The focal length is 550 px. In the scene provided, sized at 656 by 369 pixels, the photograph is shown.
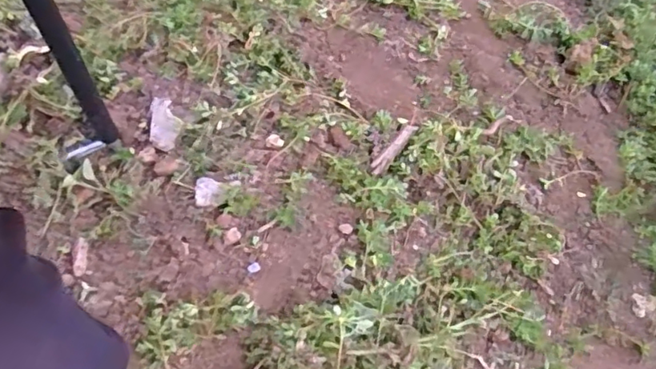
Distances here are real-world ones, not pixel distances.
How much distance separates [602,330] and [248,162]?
1.626 feet

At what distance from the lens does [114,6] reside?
89.2cm

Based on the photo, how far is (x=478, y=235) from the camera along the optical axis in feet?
2.349

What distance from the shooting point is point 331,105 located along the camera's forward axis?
0.812 metres

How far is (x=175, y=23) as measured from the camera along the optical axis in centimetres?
85.3

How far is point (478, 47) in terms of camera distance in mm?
914

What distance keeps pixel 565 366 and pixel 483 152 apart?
0.298 metres

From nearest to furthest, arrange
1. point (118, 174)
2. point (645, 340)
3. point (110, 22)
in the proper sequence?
1. point (645, 340)
2. point (118, 174)
3. point (110, 22)

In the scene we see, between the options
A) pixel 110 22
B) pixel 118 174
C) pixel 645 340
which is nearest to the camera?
pixel 645 340

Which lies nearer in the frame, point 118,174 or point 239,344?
point 239,344

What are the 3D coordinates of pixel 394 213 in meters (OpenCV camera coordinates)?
(0.090, 0.038, 0.736)

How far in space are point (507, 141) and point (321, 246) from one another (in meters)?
0.306

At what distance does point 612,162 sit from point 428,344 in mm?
423

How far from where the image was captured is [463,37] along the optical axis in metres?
0.928

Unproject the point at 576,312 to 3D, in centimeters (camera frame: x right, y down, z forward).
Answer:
(31.6, 16.3, 68.2)

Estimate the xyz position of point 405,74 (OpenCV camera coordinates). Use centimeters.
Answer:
(12.5, -17.5, 86.7)

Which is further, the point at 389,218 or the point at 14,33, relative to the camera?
the point at 14,33

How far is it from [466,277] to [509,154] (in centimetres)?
19.6

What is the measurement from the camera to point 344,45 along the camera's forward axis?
872mm

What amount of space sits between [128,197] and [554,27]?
0.720 m

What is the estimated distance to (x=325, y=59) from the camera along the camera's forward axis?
0.854 m

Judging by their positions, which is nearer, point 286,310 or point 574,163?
point 286,310

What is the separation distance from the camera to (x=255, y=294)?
0.690 metres
